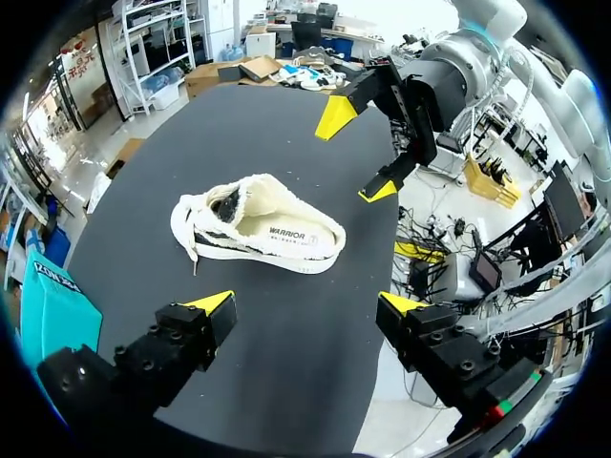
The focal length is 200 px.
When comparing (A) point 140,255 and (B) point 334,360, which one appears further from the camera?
(A) point 140,255

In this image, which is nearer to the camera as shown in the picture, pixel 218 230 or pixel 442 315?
pixel 442 315

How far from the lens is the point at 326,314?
0.255m

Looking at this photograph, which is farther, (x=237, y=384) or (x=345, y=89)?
(x=237, y=384)

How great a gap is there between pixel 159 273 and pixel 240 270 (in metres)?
0.142

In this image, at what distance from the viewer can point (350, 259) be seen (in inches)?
11.76

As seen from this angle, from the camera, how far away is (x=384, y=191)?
20.5 centimetres

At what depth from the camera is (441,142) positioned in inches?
51.05

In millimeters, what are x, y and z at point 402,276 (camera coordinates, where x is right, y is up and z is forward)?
(508, -282, 971)

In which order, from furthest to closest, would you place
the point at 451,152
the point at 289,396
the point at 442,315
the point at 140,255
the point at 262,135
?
the point at 451,152 > the point at 262,135 > the point at 140,255 > the point at 289,396 > the point at 442,315

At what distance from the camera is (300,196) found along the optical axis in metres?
0.349

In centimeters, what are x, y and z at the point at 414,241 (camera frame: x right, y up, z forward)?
(70.1, -12.0, 118.4)

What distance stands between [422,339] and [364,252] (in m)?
0.250

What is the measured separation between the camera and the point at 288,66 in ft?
3.831

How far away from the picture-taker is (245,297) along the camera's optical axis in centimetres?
25.7

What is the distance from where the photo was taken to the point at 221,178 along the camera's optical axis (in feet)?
1.168

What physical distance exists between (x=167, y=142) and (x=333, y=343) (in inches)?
23.05

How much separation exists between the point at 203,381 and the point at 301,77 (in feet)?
4.799

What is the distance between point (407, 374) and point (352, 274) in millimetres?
897

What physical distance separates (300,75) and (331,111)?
4.175ft

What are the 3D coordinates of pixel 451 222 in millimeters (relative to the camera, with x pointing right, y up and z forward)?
(1148, 6, 1320)

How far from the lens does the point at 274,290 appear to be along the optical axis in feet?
0.872

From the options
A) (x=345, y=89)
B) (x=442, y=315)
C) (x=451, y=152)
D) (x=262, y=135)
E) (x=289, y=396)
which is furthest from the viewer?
(x=451, y=152)
